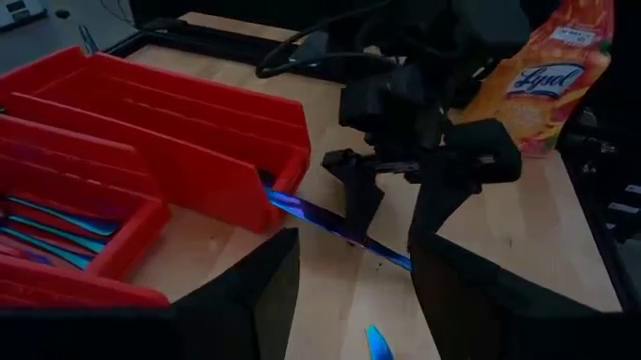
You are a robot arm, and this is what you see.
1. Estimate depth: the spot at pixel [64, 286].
188 millimeters.
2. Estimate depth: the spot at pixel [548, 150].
463 millimeters.
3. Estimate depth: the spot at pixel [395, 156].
301 millimeters.
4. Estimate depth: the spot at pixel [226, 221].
340 millimeters.
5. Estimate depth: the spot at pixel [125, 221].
318 millimeters.
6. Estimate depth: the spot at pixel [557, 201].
410 millimeters.
